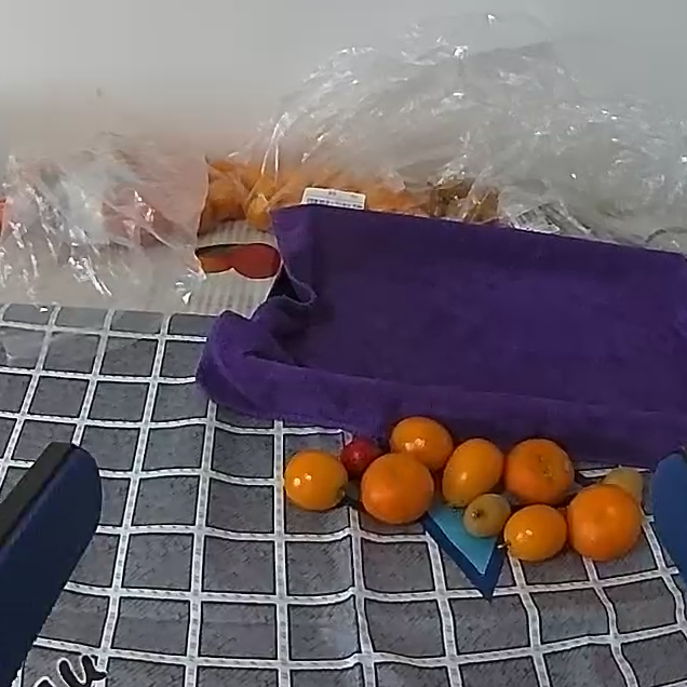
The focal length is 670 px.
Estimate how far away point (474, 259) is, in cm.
54.8
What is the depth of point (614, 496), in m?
0.322
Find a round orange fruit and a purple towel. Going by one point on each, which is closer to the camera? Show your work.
Round orange fruit: pixel (398, 487), depth ≈ 33.5 cm
Purple towel: pixel (506, 336), depth ≈ 48.1 cm
Compare the depths: 33.5 < 48.1
Closer: round orange fruit
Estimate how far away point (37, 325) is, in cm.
42.8
